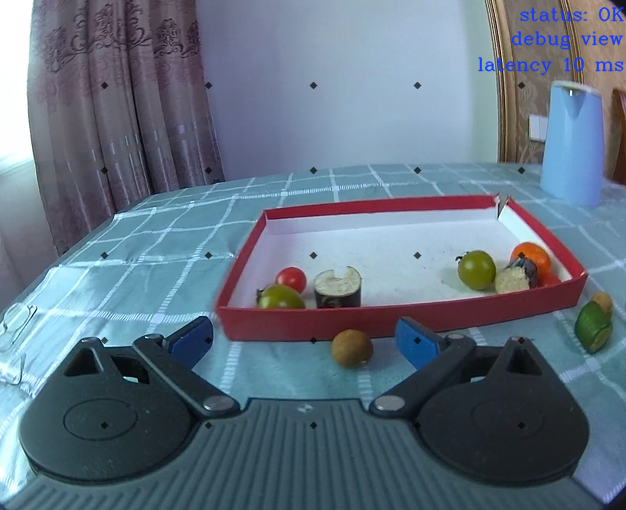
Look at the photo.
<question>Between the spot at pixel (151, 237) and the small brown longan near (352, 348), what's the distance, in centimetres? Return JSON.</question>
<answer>{"value_cm": 38.0}</answer>
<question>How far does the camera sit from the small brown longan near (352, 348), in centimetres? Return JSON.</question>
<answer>{"value_cm": 17.1}</answer>
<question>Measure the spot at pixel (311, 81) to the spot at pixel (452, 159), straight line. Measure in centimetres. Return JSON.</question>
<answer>{"value_cm": 63.7}</answer>
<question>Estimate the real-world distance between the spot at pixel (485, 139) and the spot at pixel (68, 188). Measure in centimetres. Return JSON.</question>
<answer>{"value_cm": 147.2}</answer>
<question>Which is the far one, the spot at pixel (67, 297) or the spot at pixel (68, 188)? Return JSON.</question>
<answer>{"value": "spot at pixel (68, 188)"}</answer>
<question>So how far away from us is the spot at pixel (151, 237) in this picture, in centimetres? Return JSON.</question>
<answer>{"value_cm": 42.0}</answer>
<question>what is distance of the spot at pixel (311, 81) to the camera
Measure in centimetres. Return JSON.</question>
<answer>{"value_cm": 103.3}</answer>
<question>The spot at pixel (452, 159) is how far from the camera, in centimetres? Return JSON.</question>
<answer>{"value_cm": 101.1}</answer>
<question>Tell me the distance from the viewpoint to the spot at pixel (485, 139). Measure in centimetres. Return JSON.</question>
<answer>{"value_cm": 91.9}</answer>
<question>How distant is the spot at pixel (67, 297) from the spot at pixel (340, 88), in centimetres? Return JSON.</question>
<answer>{"value_cm": 110.4}</answer>
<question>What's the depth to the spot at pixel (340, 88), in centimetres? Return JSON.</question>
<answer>{"value_cm": 101.5}</answer>
